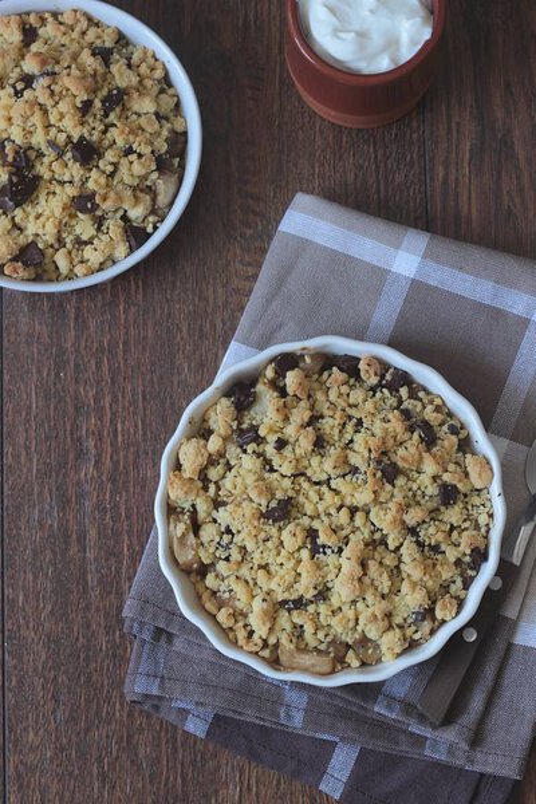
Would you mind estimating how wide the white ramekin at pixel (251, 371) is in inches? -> 6.0
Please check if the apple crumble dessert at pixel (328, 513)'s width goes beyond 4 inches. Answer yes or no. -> Yes
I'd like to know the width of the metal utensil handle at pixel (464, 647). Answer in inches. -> 0.5
